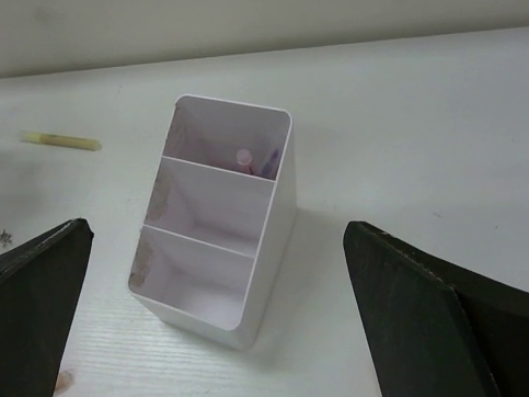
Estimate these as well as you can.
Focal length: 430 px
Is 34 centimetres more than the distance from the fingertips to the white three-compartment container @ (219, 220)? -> Yes.
